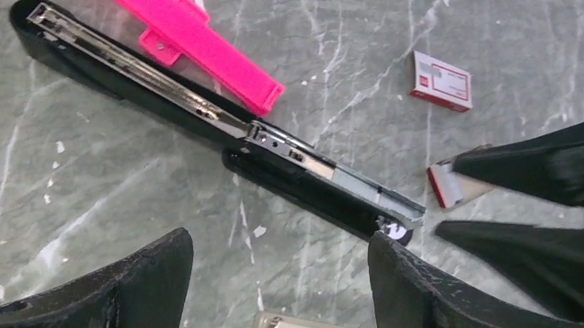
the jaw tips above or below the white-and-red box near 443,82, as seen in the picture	below
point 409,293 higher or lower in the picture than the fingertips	lower
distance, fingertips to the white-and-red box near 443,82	277 mm
